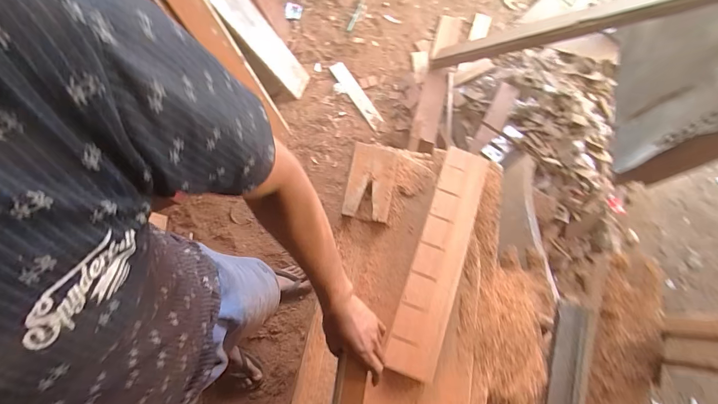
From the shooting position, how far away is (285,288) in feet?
4.48

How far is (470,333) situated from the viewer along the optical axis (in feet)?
2.62

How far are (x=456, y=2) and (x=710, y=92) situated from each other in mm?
1338

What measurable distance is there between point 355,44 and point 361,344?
5.355 feet

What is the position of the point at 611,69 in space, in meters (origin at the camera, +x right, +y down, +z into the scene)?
(1.370, -0.721, 1.846)

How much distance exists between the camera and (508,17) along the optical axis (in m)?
1.99

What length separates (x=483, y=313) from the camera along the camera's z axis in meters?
0.82

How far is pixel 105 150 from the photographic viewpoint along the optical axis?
0.18 meters

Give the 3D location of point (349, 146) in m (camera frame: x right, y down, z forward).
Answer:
(-0.043, -0.262, 1.608)

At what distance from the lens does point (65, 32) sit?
146mm

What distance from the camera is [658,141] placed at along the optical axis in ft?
4.08

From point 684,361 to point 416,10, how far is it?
1.88 meters

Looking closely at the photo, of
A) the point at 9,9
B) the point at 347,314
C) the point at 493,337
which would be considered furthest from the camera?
the point at 493,337

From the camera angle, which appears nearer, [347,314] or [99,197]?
[99,197]

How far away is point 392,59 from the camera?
70.38 inches

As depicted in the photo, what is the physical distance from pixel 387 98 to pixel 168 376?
5.166ft

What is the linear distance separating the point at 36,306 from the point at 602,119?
2.15 meters

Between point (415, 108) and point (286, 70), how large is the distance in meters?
0.65

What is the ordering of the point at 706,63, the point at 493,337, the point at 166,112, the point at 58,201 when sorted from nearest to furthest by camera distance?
the point at 58,201 < the point at 166,112 < the point at 493,337 < the point at 706,63

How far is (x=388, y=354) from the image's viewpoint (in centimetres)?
73.5

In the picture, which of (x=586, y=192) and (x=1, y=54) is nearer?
(x=1, y=54)

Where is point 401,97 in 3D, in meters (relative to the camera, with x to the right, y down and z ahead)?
(0.216, -0.528, 1.711)
